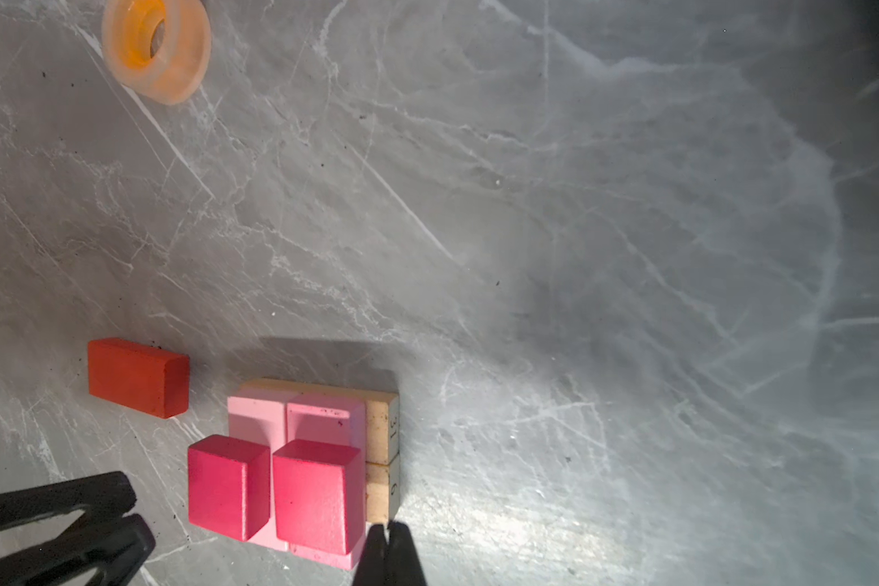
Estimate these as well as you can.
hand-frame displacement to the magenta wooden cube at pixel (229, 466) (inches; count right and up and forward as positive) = [-2.3, -0.9, 1.8]
